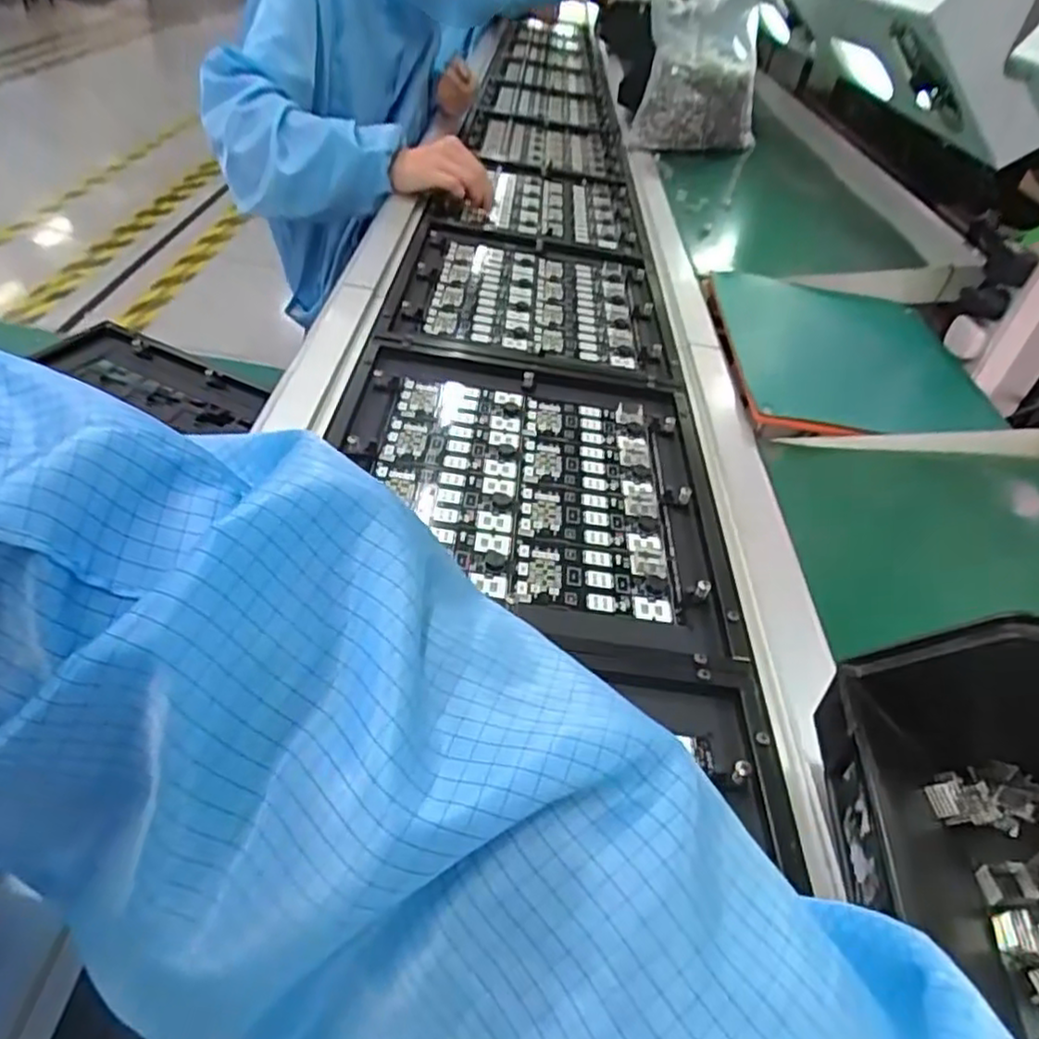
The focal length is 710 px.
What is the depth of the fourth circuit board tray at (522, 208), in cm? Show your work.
Edges: (432, 201), (638, 234)
Real size ≈ 27.9 cm
Size in pixels = √((638 - 432)² + (234 - 201)²) = 209 px
Distance from the camera = focal length · real size / size in pixels = 710 · 27.9 / 209 = 94.8 cm
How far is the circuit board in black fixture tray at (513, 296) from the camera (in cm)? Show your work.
Edges: (389, 316), (670, 366)
Real size ≈ 29.0 cm
Size in pixels = √((670 - 389)² + (366 - 316)²) = 285 px
Distance from the camera = focal length · real size / size in pixels = 710 · 29.0 / 285 = 72.2 cm
